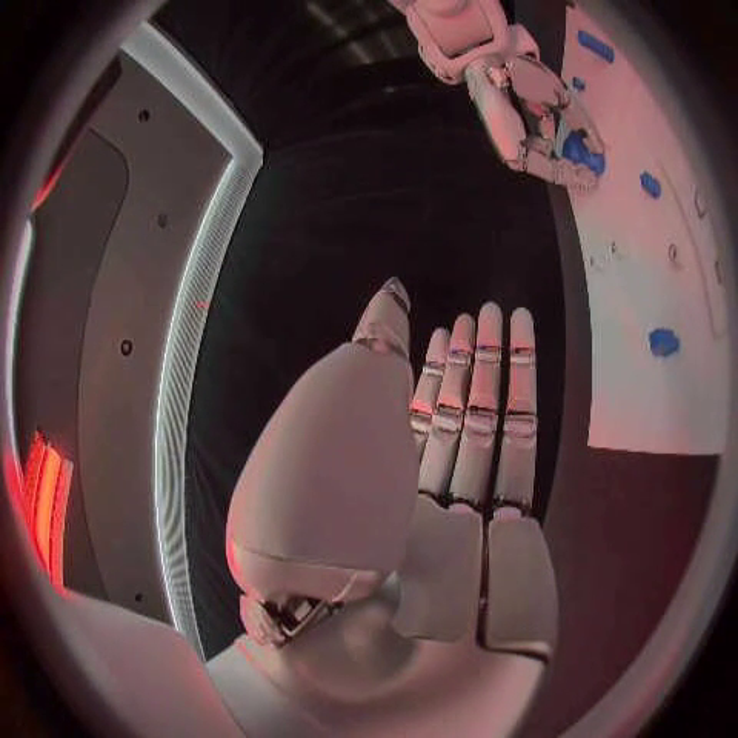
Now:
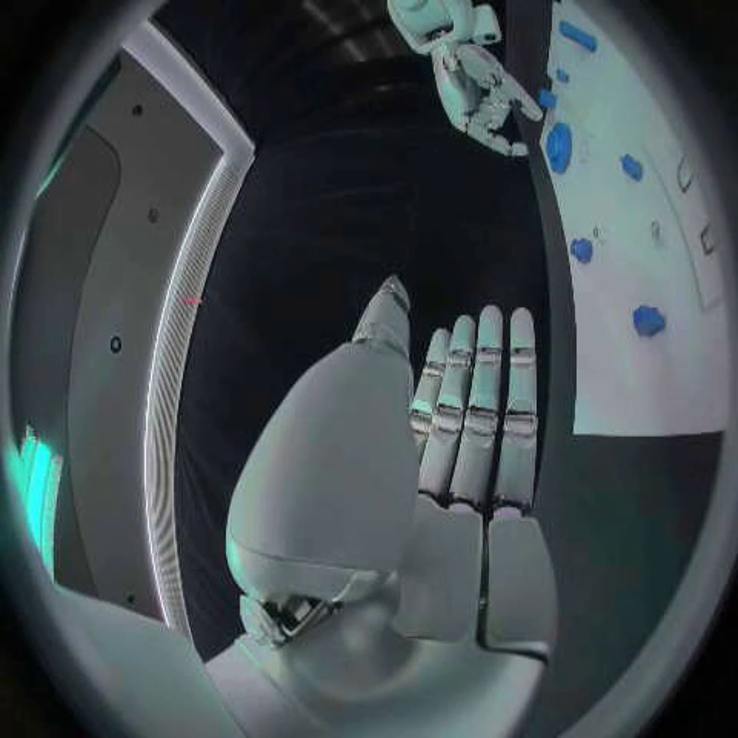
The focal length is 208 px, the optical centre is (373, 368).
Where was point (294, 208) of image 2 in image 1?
[304, 211]
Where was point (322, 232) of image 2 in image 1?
[332, 236]
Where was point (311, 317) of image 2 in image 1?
[322, 321]
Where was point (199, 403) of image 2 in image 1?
[209, 405]
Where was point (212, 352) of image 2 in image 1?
[223, 355]
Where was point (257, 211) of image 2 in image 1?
[267, 214]
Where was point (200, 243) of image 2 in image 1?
[210, 246]
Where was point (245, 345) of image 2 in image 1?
[255, 348]
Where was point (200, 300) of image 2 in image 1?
[211, 303]
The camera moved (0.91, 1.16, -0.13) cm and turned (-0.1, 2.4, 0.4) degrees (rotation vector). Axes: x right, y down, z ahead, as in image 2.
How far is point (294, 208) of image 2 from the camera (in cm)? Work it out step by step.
Match in image 1: (304, 211)
Lens distortion: too large to triangulate
Estimated depth ≈ 82.3 cm
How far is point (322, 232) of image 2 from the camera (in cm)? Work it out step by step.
Match in image 1: (332, 236)
Lens distortion: too large to triangulate
Estimated depth ≈ 73.6 cm
